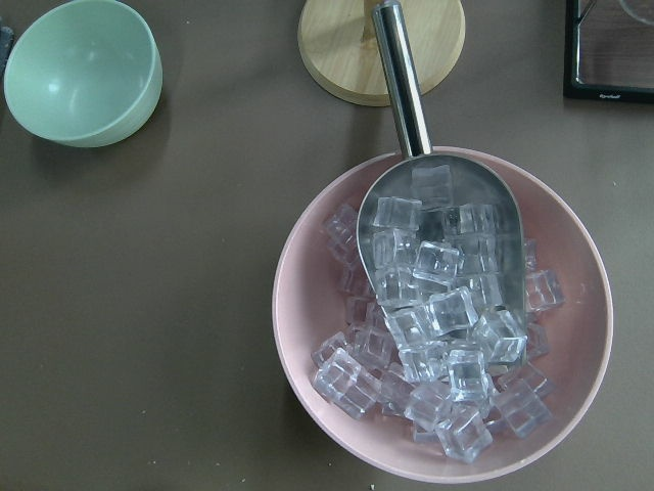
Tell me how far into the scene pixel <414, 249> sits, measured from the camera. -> 297mm.
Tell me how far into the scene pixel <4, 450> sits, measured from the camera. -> 384mm.
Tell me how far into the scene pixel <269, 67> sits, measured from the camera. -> 439mm.
